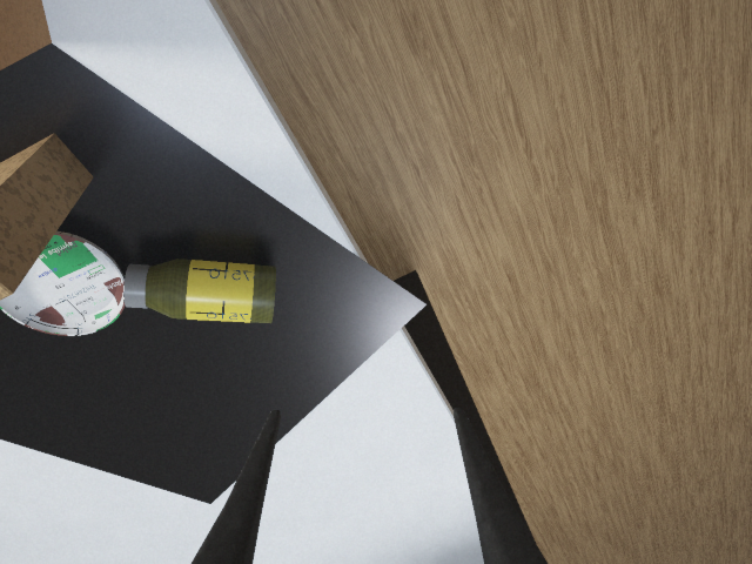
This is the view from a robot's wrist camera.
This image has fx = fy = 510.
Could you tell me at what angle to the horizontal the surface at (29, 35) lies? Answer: 90 deg
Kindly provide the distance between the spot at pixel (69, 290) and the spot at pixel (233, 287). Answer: 122 mm
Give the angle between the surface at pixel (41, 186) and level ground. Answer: 90 deg
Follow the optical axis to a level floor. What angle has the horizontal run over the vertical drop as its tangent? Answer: 36 deg
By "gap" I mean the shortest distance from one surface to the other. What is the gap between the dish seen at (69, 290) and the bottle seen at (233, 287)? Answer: 3 mm
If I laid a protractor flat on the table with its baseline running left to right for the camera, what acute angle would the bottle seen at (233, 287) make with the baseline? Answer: 12 deg
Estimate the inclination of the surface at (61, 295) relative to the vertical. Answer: 90 deg
